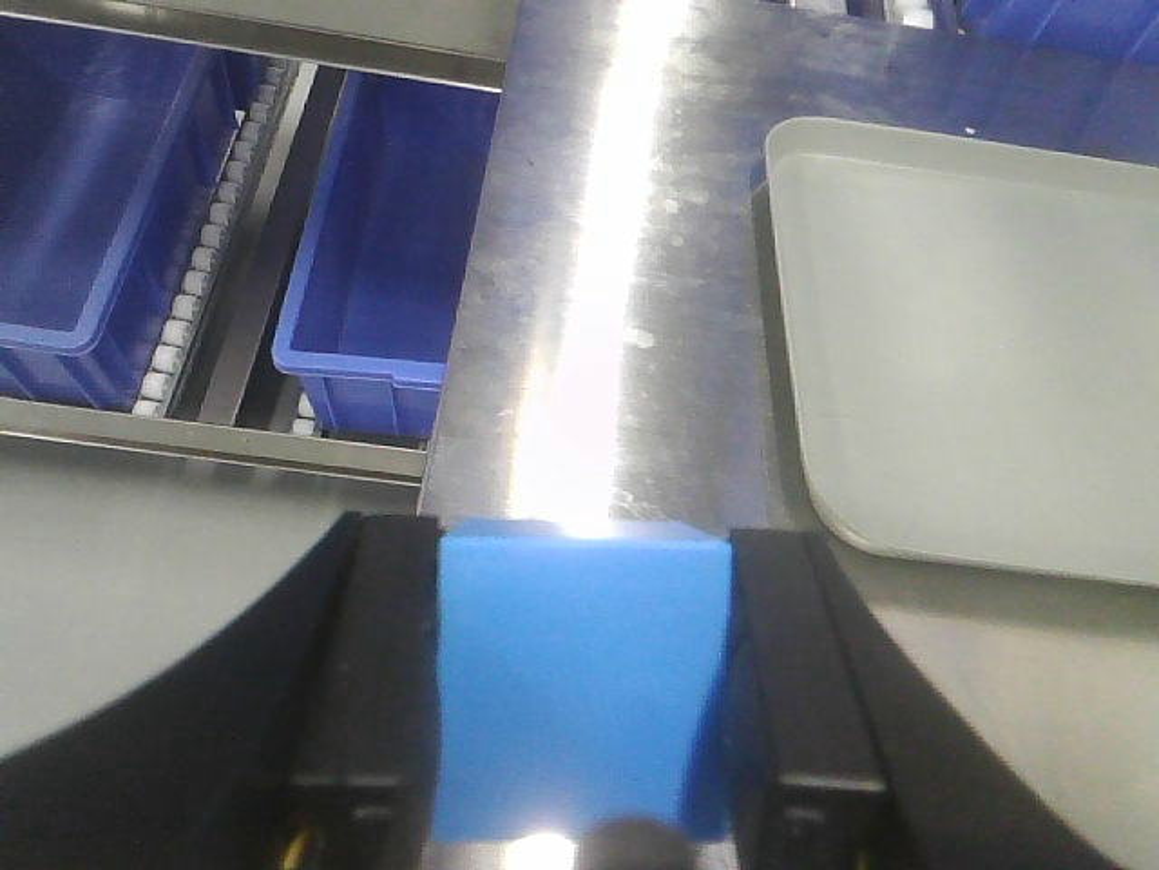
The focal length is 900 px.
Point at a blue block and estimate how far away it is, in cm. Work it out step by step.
Pixel: (582, 644)
Opposite edges: (580, 833), (585, 539)
Size in pixels = √((585 − 580)² + (833 − 539)²) = 294 px
Physical size ≈ 3.5 cm
Depth = focal length × physical size ÷ size in pixels = 900 × 3.5 ÷ 294 = 10.7 cm
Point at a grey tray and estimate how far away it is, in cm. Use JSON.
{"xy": [971, 281], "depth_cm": 39.2}
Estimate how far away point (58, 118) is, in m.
1.031
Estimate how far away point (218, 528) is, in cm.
104.3
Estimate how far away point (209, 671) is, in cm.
8.0
